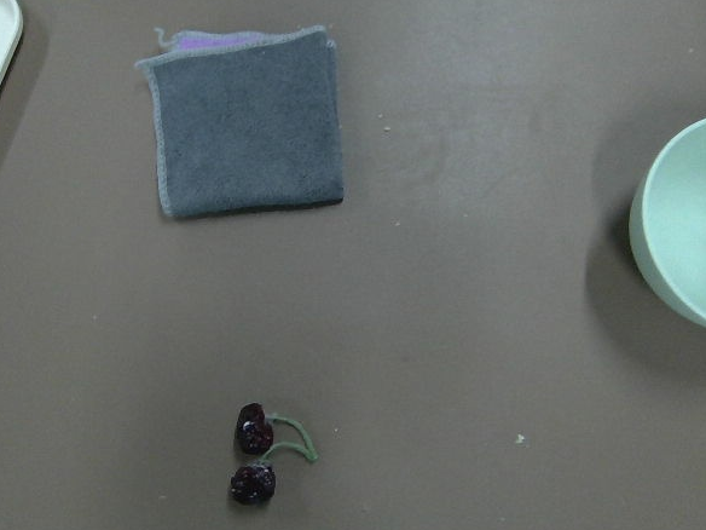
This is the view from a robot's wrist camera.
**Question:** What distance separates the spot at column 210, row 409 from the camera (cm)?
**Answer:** ~35 cm

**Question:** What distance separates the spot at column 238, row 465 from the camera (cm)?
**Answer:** ~35 cm

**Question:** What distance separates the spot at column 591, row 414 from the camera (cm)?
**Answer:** ~35 cm

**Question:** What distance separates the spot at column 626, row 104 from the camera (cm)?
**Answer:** ~39 cm

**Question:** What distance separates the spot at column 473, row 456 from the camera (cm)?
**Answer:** ~35 cm

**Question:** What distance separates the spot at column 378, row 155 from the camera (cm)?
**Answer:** ~38 cm

